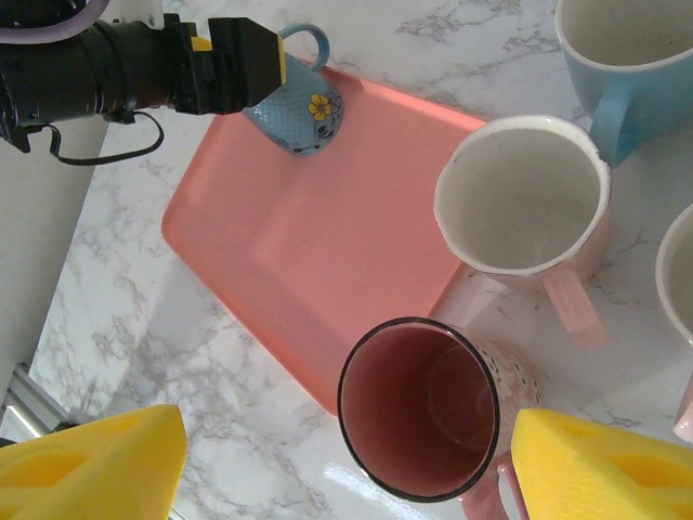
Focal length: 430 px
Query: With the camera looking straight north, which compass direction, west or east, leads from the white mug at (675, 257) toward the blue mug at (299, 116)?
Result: West
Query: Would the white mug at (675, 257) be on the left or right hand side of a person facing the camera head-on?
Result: Left
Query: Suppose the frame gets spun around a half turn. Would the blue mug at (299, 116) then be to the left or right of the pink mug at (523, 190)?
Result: Right
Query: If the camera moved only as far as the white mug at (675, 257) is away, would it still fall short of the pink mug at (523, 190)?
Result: Yes
